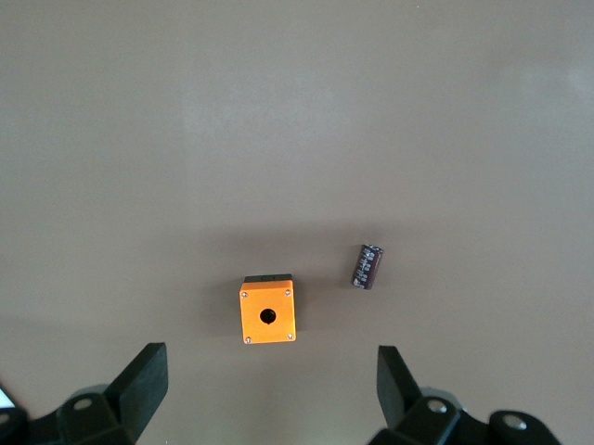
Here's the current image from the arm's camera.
1. What is the depth value of the spot at pixel [367, 171]?
Approx. 518 mm
2. Roughly how far is the spot at pixel [548, 121] from the spot at pixel [202, 429] in the actual scene?
Approx. 714 mm
3. Can you tell if the spot at pixel [422, 336] is more than 300 mm away from the camera? True or false?
True
4. Estimate how far from the lens the spot at pixel [371, 337] is.
Approx. 567 mm
5. i need the depth for the spot at pixel [202, 429]
Approx. 585 mm
6. the camera and the spot at pixel [14, 360] less than 200 mm apart? True or false?
False
